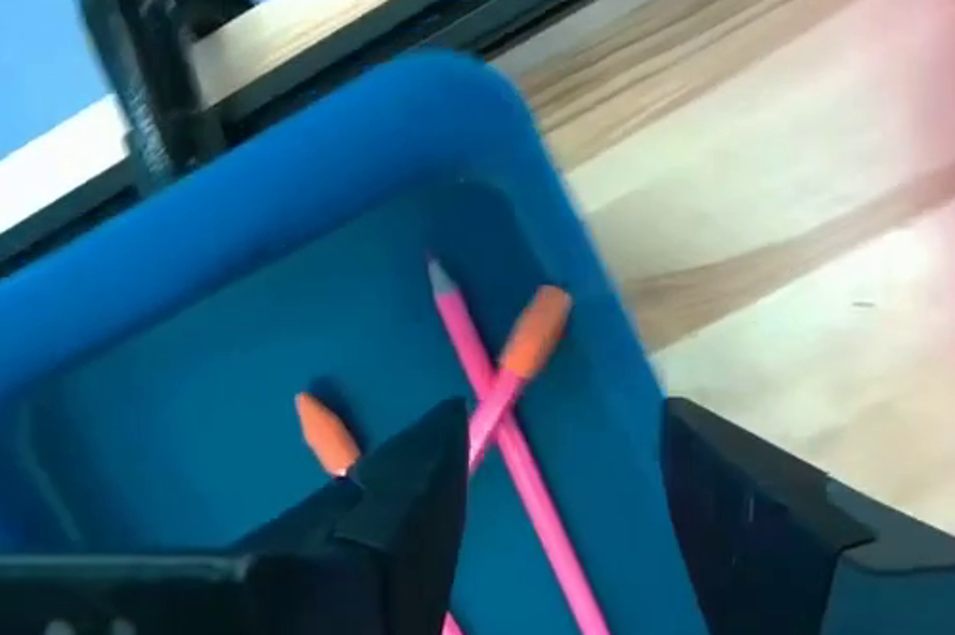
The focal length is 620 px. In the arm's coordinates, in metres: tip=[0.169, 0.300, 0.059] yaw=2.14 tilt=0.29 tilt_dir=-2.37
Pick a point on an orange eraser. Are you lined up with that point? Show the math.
Orange eraser: pixel (538, 328)
Spot straight below the gripper: (570, 373)
Offset right in the image: about -0.009 m
Offset up in the image: about 0.014 m
Image right, in the arm's axes = (cos(yaw), sin(yaw)) = (cos(2.14), sin(2.14)) = (-0.539, 0.842)
Image up, in the arm's axes = (-sin(yaw), cos(yaw)) = (-0.842, -0.539)
Move = offset right * image right + offset up * image up = -0.009 * (-0.539, 0.842) + 0.014 * (-0.842, -0.539) = (-0.007, -0.015) m
New position = tip + move = (0.169, 0.300) + (-0.007, -0.015) = (0.162, 0.285) m
Length of the move = sqrt((-0.007)^2 + (-0.015)^2) = 0.017 m
Lined up (within 0.02 m)? 0.017 < 0.02, so yes
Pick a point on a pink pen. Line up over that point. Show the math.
Pink pen: pixel (448, 299)
Spot straight below the gripper: (570, 373)
Offset right in the image: about -0.034 m
Offset up in the image: about 0.022 m
Image right, in the arm's axes = (cos(yaw), sin(yaw)) = (cos(2.14), sin(2.14)) = (-0.539, 0.842)
Image up, in the arm's axes = (-sin(yaw), cos(yaw)) = (-0.842, -0.539)
Move = offset right * image right + offset up * image up = -0.034 * (-0.539, 0.842) + 0.022 * (-0.842, -0.539) = (0.000, -0.040) m
New position = tip + move = (0.169, 0.300) + (0.000, -0.040) = (0.169, 0.260) m
Length of the move = sqrt(0.000^2 + (-0.040)^2) = 0.040 m
Lined up before moving (within 0.02 m)? 0.040 >= 0.02, so no
